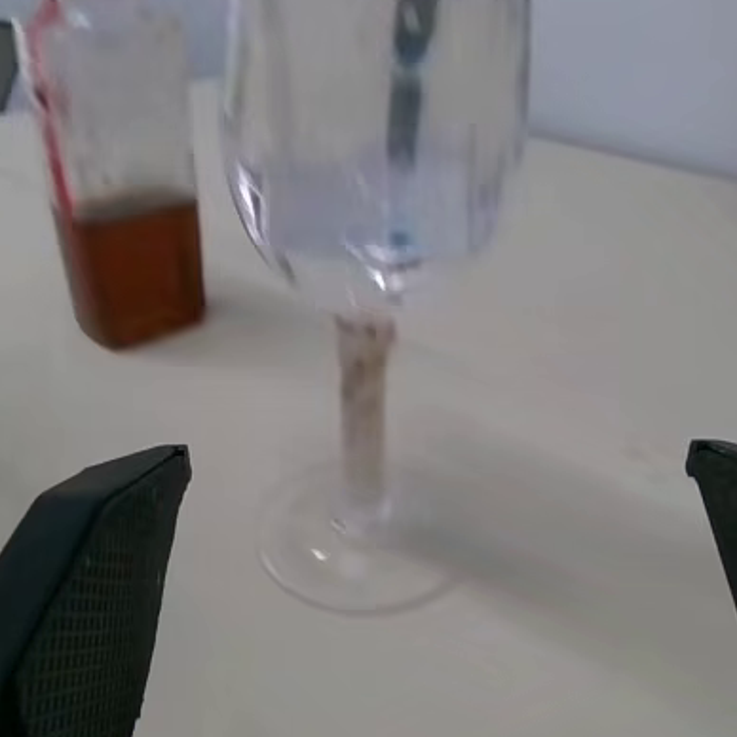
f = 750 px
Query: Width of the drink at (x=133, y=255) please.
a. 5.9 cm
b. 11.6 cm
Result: a. 5.9 cm
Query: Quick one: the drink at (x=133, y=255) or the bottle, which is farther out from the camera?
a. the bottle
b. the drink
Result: b. the drink
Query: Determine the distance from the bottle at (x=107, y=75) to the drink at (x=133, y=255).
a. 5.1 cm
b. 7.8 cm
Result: b. 7.8 cm
